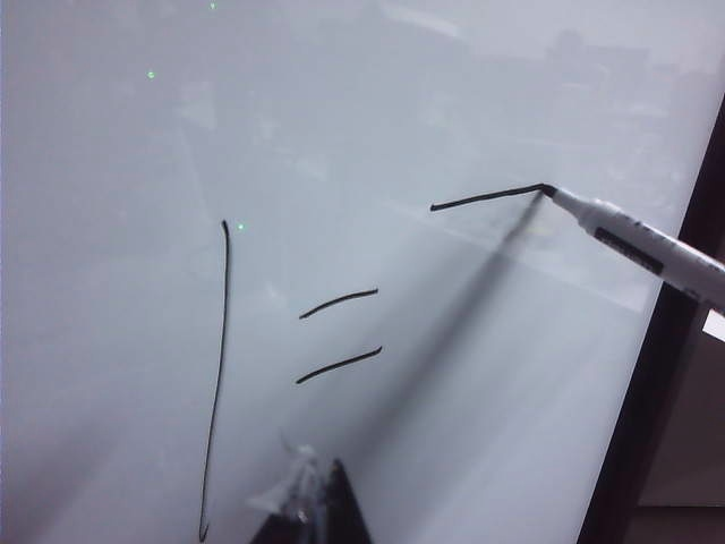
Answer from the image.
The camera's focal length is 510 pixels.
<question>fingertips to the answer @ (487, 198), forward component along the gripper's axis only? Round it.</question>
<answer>approx. 14 centimeters</answer>
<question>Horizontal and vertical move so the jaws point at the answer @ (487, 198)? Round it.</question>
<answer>6 centimeters to the right / 0 centimeters up</answer>
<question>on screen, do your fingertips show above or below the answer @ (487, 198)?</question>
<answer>below</answer>
